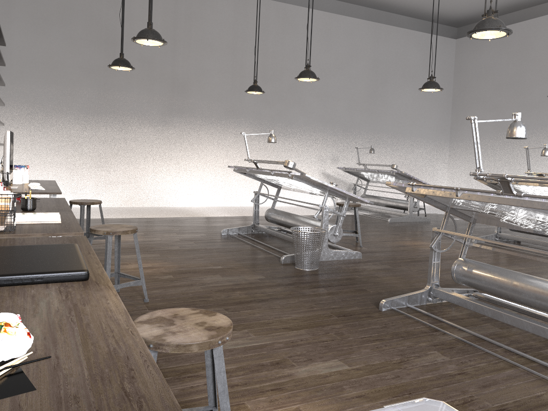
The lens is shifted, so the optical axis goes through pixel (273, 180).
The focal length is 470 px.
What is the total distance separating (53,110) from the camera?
826 cm

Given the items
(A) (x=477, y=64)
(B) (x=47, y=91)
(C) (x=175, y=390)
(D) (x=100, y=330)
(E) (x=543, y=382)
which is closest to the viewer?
(D) (x=100, y=330)

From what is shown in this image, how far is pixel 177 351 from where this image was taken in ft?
4.36

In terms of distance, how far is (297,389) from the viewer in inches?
85.0

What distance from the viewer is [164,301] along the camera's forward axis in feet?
11.0

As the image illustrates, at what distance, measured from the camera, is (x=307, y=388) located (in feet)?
7.13

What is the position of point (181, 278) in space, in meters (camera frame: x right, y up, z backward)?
(-0.78, -0.82, -3.99)

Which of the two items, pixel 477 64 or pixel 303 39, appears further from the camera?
pixel 477 64

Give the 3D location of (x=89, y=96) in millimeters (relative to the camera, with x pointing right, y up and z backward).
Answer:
(-3316, 1519, -8500)

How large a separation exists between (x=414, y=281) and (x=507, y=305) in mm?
947

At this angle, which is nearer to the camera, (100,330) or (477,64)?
(100,330)

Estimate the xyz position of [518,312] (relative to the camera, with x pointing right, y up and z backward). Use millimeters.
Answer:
(1791, -966, -3467)

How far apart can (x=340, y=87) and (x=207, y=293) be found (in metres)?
8.14

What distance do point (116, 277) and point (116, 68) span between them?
10.1ft

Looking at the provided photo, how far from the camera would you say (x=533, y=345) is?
2.83 m

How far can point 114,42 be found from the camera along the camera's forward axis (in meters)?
8.63

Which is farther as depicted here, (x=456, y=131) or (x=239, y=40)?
(x=456, y=131)

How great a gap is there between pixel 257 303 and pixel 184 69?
6.78m

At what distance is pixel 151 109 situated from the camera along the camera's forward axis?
29.5 feet

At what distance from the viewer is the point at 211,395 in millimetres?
1679

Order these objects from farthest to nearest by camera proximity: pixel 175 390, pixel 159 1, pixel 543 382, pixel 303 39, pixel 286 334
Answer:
pixel 303 39, pixel 159 1, pixel 286 334, pixel 543 382, pixel 175 390

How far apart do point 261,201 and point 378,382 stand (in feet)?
26.1

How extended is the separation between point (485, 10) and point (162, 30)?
682 cm
